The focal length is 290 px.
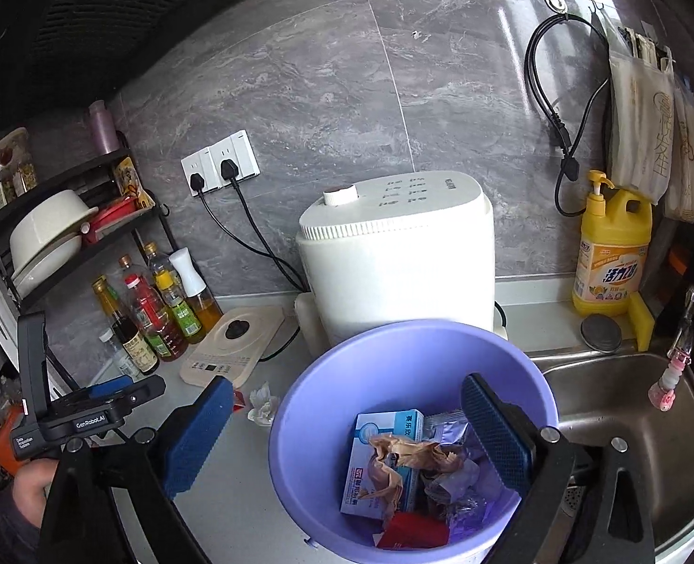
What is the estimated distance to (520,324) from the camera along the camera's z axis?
0.414 meters

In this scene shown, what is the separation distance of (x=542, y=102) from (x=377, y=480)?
499 millimetres

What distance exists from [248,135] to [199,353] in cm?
43.3

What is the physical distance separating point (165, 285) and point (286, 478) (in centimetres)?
54.8

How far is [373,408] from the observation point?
270mm

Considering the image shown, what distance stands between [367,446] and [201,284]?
0.522 metres

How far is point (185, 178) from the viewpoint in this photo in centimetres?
51.2

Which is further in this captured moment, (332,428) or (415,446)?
(332,428)

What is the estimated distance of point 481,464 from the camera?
0.593 feet

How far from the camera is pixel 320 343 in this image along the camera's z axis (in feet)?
1.407

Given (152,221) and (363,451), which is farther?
(152,221)

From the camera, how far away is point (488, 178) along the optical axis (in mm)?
381

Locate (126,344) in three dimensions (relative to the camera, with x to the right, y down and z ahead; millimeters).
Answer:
(-493, 134, 491)

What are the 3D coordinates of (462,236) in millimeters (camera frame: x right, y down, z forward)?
(94, -37, 219)

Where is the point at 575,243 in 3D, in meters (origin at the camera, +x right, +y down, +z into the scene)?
(0.395, -0.071, 0.379)

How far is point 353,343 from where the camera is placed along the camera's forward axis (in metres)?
0.241

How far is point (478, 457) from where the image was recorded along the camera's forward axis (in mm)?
188

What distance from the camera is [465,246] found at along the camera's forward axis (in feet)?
0.731

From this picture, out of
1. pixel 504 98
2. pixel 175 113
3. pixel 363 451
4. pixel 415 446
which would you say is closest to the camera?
pixel 415 446

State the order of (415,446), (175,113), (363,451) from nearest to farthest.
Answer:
(415,446) → (363,451) → (175,113)

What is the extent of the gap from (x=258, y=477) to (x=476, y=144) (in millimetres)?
554

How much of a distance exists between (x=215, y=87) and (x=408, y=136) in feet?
1.166

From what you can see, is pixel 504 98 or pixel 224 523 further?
pixel 504 98
